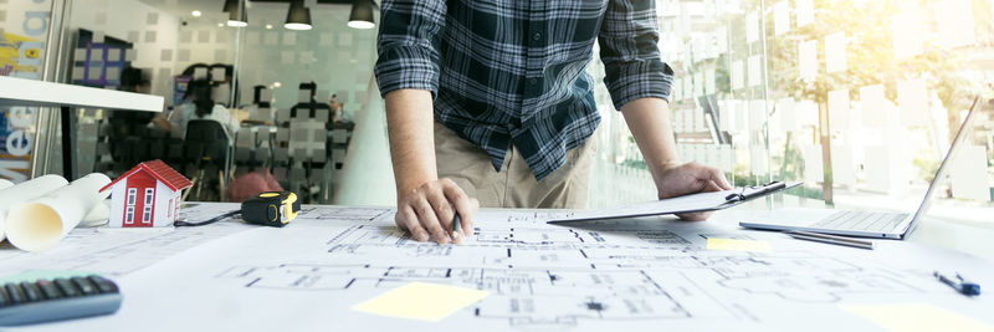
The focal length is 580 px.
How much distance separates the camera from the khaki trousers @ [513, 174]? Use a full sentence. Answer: From the viewpoint of this photo, the khaki trousers @ [513, 174] is 43.3 inches away.
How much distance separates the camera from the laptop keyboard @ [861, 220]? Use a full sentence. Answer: From the viewpoint of this photo, the laptop keyboard @ [861, 220] is 31.1 inches away.
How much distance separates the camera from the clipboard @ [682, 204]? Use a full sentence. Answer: From the viewpoint of this photo, the clipboard @ [682, 204] is 27.7 inches away.
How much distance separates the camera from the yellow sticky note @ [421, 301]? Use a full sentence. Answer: From the viewpoint of this photo, the yellow sticky note @ [421, 301] is 16.7 inches away.
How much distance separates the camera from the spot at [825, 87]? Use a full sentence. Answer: From the viewpoint of this photo, the spot at [825, 87] is 52.6 inches away.
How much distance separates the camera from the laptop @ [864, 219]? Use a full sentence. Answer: From the viewpoint of this photo, the laptop @ [864, 219] is 31.7 inches away.
